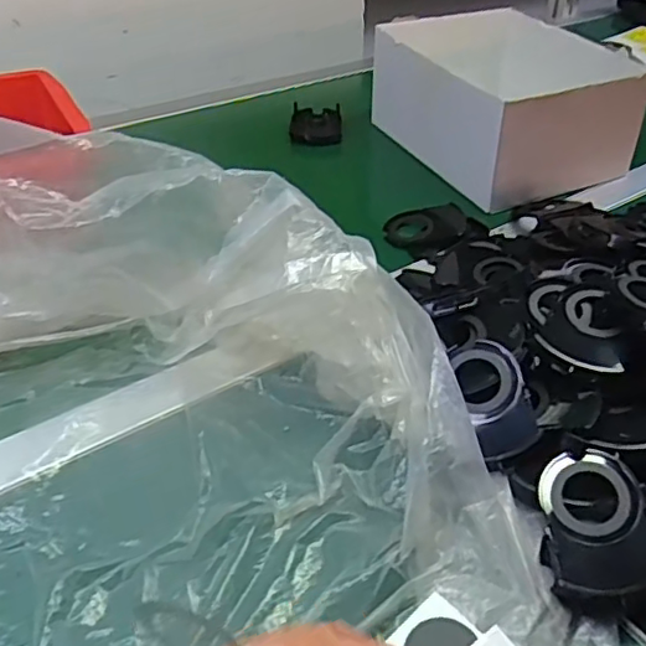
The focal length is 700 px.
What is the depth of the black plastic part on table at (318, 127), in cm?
83.6
